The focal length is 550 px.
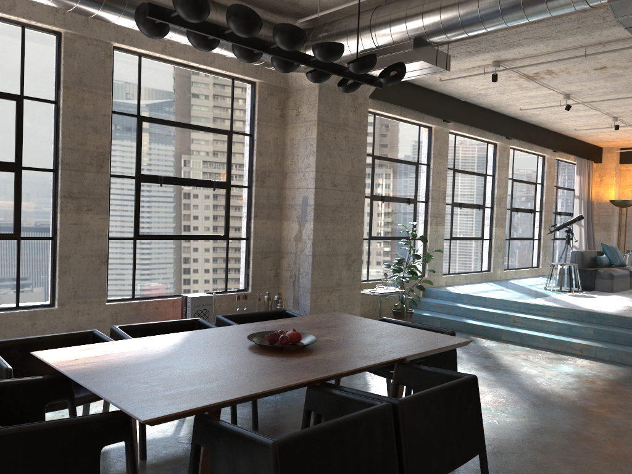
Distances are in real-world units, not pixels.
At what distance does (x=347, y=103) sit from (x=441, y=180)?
3.19 m

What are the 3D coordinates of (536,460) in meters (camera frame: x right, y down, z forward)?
(1.45, 1.48, 3.62)

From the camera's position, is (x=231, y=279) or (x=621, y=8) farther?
(x=231, y=279)

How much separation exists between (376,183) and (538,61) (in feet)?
8.94

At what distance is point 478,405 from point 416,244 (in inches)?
247

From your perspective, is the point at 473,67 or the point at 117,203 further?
the point at 473,67

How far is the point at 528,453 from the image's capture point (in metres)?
3.72

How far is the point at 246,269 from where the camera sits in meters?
6.64

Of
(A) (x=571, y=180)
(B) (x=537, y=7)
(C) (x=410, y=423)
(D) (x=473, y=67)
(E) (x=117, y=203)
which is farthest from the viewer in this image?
(A) (x=571, y=180)

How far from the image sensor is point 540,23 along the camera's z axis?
4.78 m

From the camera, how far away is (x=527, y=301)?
794 centimetres

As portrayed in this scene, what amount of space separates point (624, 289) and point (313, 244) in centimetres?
657

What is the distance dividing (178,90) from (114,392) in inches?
166

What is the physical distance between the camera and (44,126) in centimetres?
497

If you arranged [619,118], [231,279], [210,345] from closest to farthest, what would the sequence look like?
[210,345] → [231,279] → [619,118]

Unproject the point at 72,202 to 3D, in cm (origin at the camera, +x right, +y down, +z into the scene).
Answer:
(-227, -33, 511)

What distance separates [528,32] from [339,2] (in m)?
1.91

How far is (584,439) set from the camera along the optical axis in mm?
4016

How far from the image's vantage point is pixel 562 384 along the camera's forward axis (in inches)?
213

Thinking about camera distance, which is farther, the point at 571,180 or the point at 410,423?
the point at 571,180

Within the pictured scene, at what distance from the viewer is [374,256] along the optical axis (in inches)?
329

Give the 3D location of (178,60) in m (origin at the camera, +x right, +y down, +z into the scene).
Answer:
(-1.45, -1.86, 5.76)

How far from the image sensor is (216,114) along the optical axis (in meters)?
6.24
